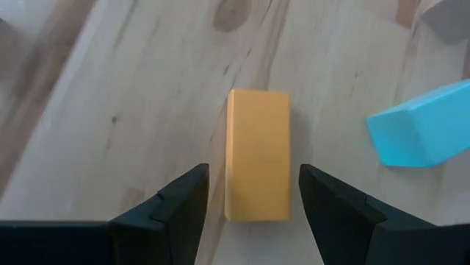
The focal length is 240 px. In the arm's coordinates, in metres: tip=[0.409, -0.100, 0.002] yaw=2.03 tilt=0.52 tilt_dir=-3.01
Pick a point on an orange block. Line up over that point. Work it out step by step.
Orange block: pixel (257, 155)
Where the gripper would land: (258, 176)
Gap right in the picture ≈ 0.000 m
Gap up in the picture ≈ 0.009 m
Picture right, in the arm's axes = (cos(yaw), sin(yaw)) = (cos(2.03), sin(2.03)) = (-0.443, 0.896)
Picture up, in the arm's axes = (-sin(yaw), cos(yaw)) = (-0.896, -0.443)
Move = gap right * picture right + gap up * picture up = 0.000 * (-0.443, 0.896) + 0.009 * (-0.896, -0.443) = (-0.008, -0.004) m
Goal = tip + move = (0.409, -0.100) + (-0.008, -0.004) = (0.401, -0.104) m
Length of the move = sqrt((-0.008)^2 + (-0.004)^2) = 0.009 m
Lined up already (within 0.02 m)? 0.009 < 0.02, so yes
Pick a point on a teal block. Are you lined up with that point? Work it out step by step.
Teal block: pixel (422, 132)
Where the gripper would land: (258, 176)
Gap right in the picture ≈ 0.076 m
Gap up in the picture ≈ 0.019 m
Picture right, in the arm's axes = (cos(yaw), sin(yaw)) = (cos(2.03), sin(2.03)) = (-0.443, 0.896)
Picture up, in the arm's axes = (-sin(yaw), cos(yaw)) = (-0.896, -0.443)
Move = gap right * picture right + gap up * picture up = 0.076 * (-0.443, 0.896) + 0.019 * (-0.896, -0.443) = (-0.051, 0.060) m
Goal = tip + move = (0.409, -0.100) + (-0.051, 0.060) = (0.358, -0.040) m
Length of the move = sqrt((-0.051)^2 + 0.060^2) = 0.079 m
Lined up (within 0.02 m)? 0.079 >= 0.02, so no
